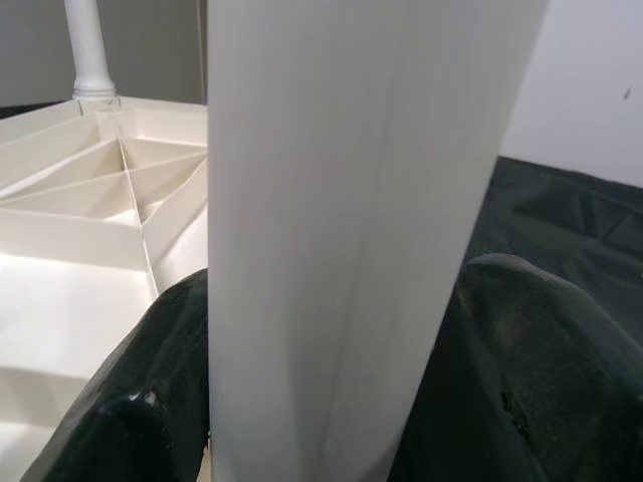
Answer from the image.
* **farther from lens, pixel [605, 230] or pixel [215, 331]:** pixel [605, 230]
* **farther from lens, pixel [392, 368] or pixel [603, 92]:** pixel [603, 92]
* **farther from lens, pixel [574, 179] or pixel [238, 403]:** pixel [574, 179]
* **pixel [262, 405] camera depth:** 6.0 centimeters
* **pixel [574, 179] distance from pixel [215, 331]:** 56.0 centimeters
* **true distance pixel [262, 405] to pixel [238, 403]:** 0.4 centimeters
